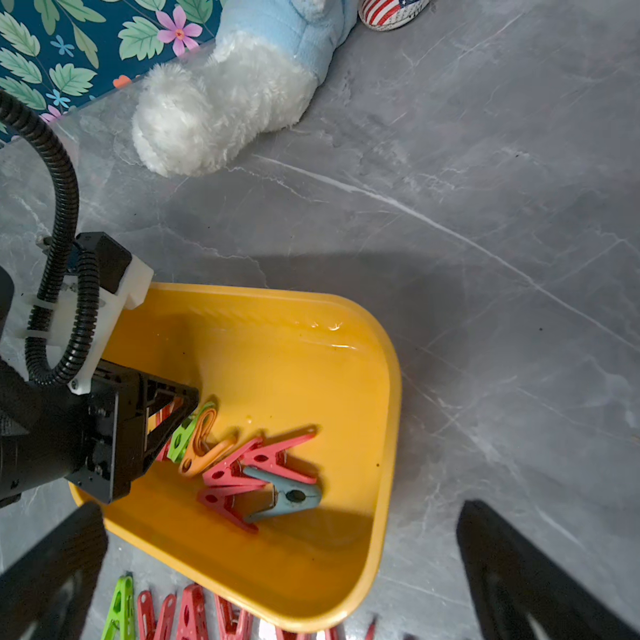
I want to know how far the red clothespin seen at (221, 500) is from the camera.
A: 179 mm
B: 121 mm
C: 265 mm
C: 265 mm
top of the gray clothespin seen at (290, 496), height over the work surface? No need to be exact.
17 mm
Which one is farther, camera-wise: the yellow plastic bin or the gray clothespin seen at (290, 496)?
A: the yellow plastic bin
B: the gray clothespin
A: the yellow plastic bin
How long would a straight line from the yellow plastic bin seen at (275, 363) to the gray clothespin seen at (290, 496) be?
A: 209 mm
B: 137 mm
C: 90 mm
C: 90 mm
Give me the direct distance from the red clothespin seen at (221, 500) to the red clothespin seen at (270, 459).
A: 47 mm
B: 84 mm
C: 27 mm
A: 47 mm
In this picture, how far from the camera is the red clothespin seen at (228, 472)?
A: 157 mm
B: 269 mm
B: 269 mm
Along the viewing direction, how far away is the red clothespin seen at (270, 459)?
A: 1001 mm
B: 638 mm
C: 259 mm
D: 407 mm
C: 259 mm
